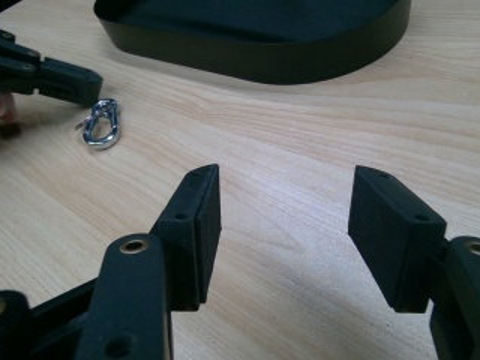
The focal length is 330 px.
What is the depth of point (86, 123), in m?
0.24
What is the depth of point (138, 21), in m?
0.34
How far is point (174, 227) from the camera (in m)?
0.07
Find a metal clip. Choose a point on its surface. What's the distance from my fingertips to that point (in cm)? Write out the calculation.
Where the fingertips would meet: at (284, 198), depth ≈ 11.2 cm
Metal clip: at (105, 108), depth ≈ 24.0 cm
Ahead = object depth - fingertip depth = 24.0 - 11.2 = 12.8 cm
Right of the fingertips ≈ -12.2 cm
Down from the fingertips ≈ -5.9 cm
Straight-line distance = √(ahead² + right² + down²) = √(12.8² + (-12.2)² + (-5.9)²) = 18.6 cm
